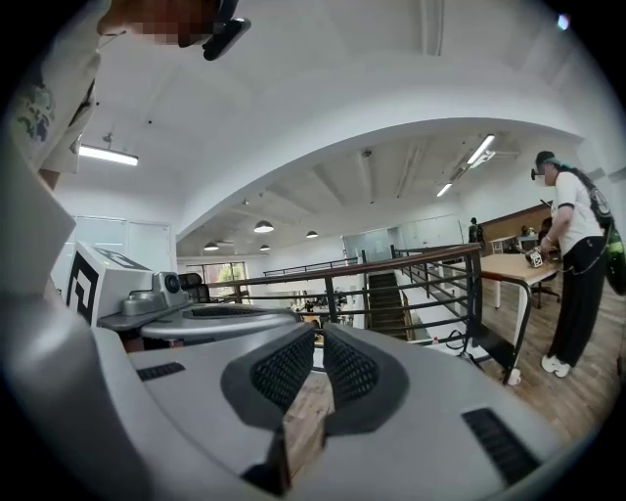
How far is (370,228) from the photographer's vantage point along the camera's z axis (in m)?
6.495

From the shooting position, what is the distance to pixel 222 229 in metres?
5.985

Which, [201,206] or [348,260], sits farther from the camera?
[348,260]

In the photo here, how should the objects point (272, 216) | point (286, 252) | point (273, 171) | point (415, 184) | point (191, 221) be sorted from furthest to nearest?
point (286, 252) → point (272, 216) → point (415, 184) → point (191, 221) → point (273, 171)

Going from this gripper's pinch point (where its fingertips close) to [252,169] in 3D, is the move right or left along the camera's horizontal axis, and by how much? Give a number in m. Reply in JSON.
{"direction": "left", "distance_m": 0.776}

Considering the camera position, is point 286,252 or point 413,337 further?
point 286,252

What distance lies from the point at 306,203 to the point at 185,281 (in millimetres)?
5143

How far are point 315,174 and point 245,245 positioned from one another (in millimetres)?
4602

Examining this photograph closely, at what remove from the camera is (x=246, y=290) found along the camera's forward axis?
7662 millimetres

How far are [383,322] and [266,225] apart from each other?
474.1 centimetres

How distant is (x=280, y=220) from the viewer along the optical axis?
6.764 m

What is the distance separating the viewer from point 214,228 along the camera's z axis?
5707mm

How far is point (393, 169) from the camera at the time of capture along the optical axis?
4008mm

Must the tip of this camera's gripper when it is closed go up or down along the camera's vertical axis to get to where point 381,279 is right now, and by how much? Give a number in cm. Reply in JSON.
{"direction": "down", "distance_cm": 117.3}

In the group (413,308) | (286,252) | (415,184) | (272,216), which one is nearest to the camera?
(413,308)

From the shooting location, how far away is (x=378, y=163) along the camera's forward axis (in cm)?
373.6

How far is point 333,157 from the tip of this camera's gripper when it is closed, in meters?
1.700

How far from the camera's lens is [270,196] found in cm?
476.7

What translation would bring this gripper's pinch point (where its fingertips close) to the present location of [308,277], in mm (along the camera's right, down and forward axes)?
(-54, 188, 1267)

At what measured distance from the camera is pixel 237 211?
5128mm

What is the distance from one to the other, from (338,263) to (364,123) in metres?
6.308

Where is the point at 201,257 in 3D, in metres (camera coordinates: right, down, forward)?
(-4.871, 0.268, 5.504)

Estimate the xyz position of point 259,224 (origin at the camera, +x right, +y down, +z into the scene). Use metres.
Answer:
(-1.399, -0.683, 3.591)

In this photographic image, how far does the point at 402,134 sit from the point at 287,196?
444.0 cm

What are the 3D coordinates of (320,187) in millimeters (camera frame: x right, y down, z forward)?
(179, -2203, 4854)

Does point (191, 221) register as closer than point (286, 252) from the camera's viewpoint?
Yes

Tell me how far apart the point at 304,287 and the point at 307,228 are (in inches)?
120.22
